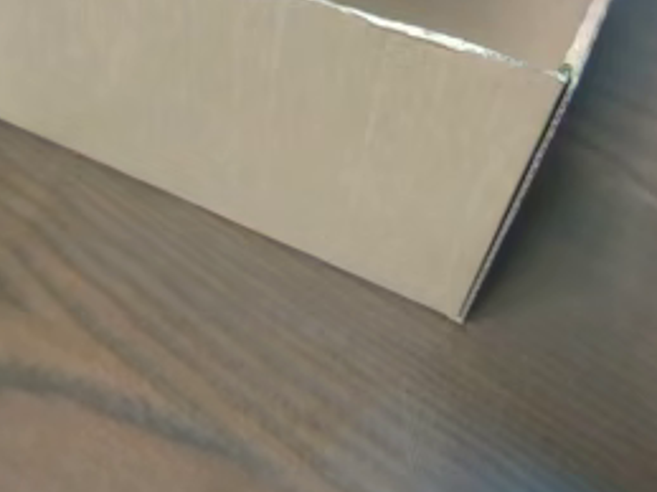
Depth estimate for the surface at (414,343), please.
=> 0.265 m
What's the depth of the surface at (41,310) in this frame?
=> 0.250 m
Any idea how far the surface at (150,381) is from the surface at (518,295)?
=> 0.126 m
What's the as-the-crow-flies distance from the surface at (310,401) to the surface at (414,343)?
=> 0.041 m
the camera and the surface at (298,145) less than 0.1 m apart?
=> no
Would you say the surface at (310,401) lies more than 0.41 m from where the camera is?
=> no
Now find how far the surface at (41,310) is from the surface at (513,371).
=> 0.149 m
